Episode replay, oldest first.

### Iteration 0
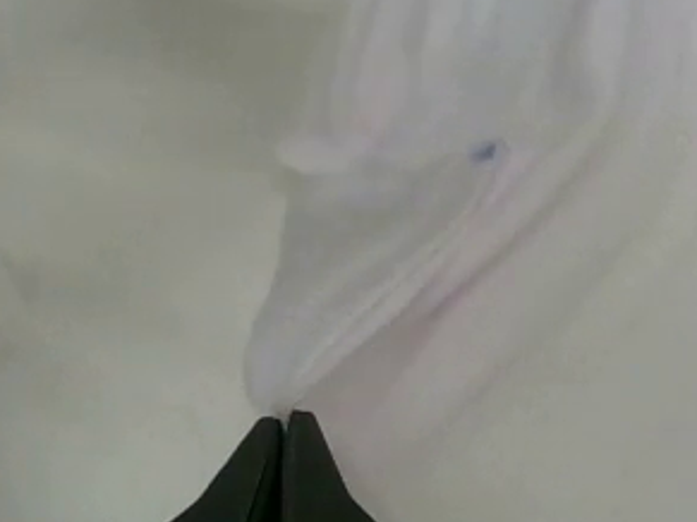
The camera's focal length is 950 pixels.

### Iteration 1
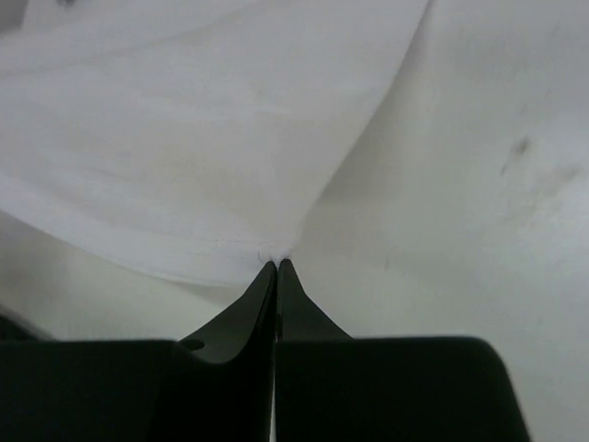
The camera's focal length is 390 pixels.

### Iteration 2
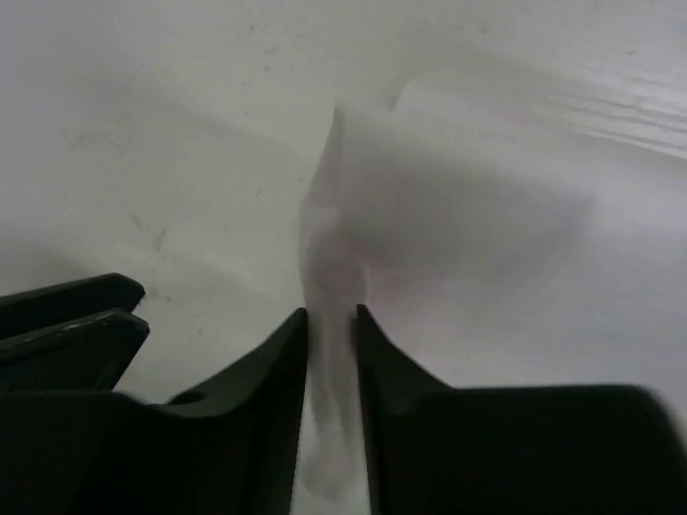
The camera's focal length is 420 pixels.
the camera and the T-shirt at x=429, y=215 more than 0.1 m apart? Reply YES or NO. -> YES
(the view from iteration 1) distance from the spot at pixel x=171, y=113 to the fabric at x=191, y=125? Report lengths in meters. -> My estimate is 0.031 m.
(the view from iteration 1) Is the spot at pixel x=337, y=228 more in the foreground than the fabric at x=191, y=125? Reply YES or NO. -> YES
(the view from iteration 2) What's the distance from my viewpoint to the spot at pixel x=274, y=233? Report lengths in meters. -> 0.239 m, roughly.
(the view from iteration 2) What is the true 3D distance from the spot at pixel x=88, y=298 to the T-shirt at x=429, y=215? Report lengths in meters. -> About 0.144 m apart.
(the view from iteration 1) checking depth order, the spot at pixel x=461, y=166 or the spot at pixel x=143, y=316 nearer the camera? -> The spot at pixel x=461, y=166 sits closer.
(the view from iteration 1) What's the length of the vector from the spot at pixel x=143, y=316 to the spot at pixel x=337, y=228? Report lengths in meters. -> About 0.224 m, straight-line.
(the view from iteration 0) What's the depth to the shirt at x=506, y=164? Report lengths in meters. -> The camera is 0.360 m from the shirt at x=506, y=164.
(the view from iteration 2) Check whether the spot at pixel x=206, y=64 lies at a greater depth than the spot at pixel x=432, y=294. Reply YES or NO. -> YES
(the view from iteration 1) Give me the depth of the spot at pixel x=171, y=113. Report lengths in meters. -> I'd estimate 0.389 m.
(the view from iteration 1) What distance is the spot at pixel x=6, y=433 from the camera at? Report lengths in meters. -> About 0.030 m from the camera.
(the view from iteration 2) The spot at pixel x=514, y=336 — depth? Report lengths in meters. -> Estimated at 0.197 m.
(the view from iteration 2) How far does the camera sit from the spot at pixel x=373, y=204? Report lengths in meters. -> The depth is 0.209 m.
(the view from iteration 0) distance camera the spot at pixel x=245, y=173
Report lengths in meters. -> 0.419 m from the camera.
